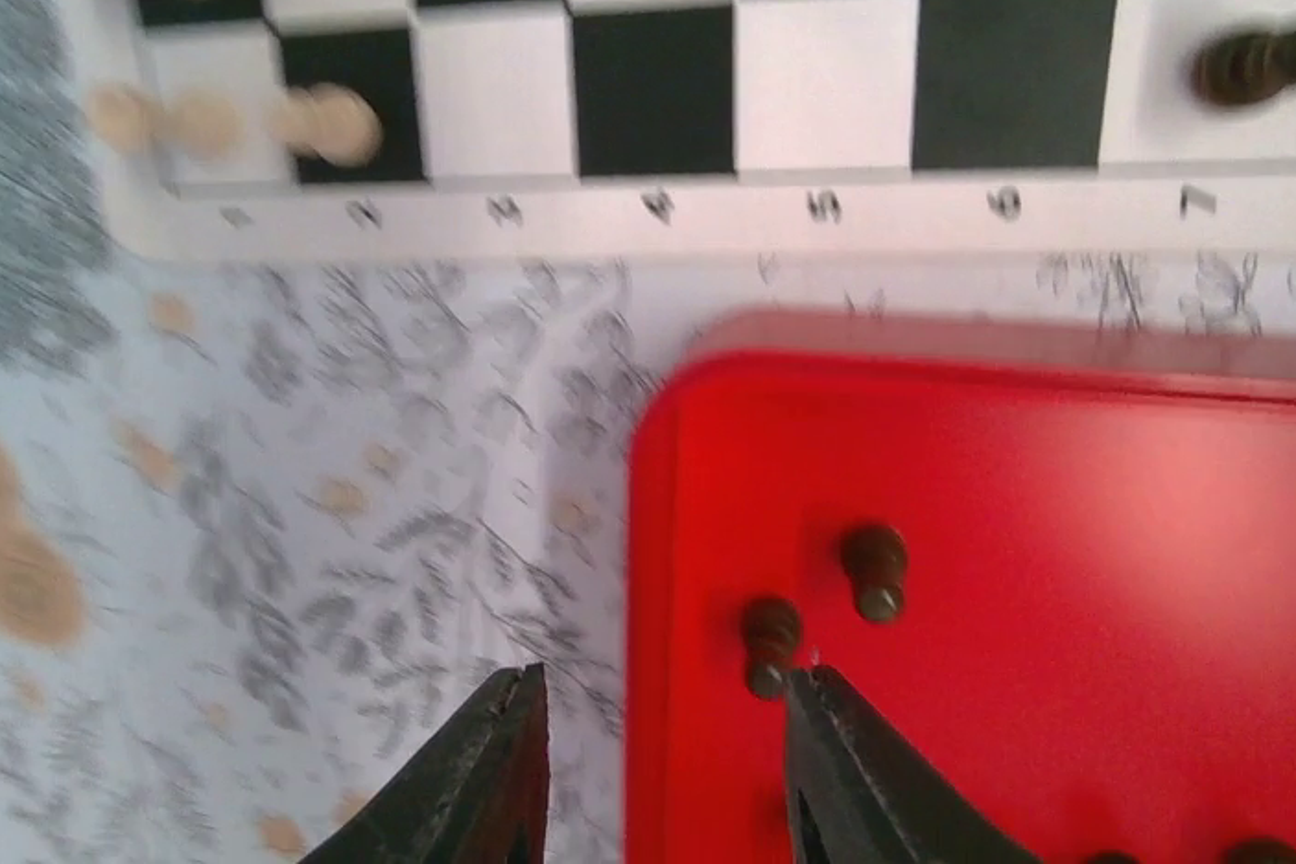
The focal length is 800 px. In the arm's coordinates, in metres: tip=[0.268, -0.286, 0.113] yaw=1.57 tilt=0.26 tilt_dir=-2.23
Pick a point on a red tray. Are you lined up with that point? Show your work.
Red tray: at (1147, 665)
Spot straight below the gripper: (750, 445)
Error right in the image ~ 0.095 m
Error up in the image ~ -0.051 m
Image right, in the arm's axes = (cos(yaw), sin(yaw)) = (cos(1.57), sin(1.57)) = (0.001, 1.000)
Image up, in the arm's axes = (-sin(yaw), cos(yaw)) = (-1.000, 0.001)
Move = error right * image right + error up * image up = 0.095 * (0.001, 1.000) + (-0.051) * (-1.000, 0.001) = (0.051, 0.095) m
Target = tip + move = (0.268, -0.286) + (0.051, 0.095) = (0.319, -0.191) m
Distance to move = sqrt(0.051**2 + 0.095**2) = 0.108 m
Lined up (within 0.02 m)? 0.108 >= 0.02, so no
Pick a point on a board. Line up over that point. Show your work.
Board: at (642, 116)
Spot straight below the gripper: (750, 445)
Error right in the image ~ -0.025 m
Error up in the image ~ 0.076 m
Image right, in the arm's axes = (cos(yaw), sin(yaw)) = (cos(1.57), sin(1.57)) = (0.001, 1.000)
Image up, in the arm's axes = (-sin(yaw), cos(yaw)) = (-1.000, 0.001)
Move = error right * image right + error up * image up = -0.025 * (0.001, 1.000) + 0.076 * (-1.000, 0.001) = (-0.076, -0.025) m
Target = tip + move = (0.268, -0.286) + (-0.076, -0.025) = (0.192, -0.311) m
Distance to move = sqrt((-0.076)**2 + (-0.025)**2) = 0.080 m
Already lined up (within 0.02 m)? 0.080 >= 0.02, so no
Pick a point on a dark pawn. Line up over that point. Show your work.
Dark pawn: at (1250, 63)
Spot straight below the gripper: (750, 445)
Error right in the image ~ 0.089 m
Error up in the image ~ 0.080 m
Image right, in the arm's axes = (cos(yaw), sin(yaw)) = (cos(1.57), sin(1.57)) = (0.001, 1.000)
Image up, in the arm's axes = (-sin(yaw), cos(yaw)) = (-1.000, 0.001)
Move = error right * image right + error up * image up = 0.089 * (0.001, 1.000) + 0.080 * (-1.000, 0.001) = (-0.080, 0.089) m
Target = tip + move = (0.268, -0.286) + (-0.080, 0.089) = (0.188, -0.197) m
Distance to move = sqrt((-0.080)**2 + 0.089**2) = 0.120 m
Already lined up (within 0.02 m)? 0.120 >= 0.02, so no
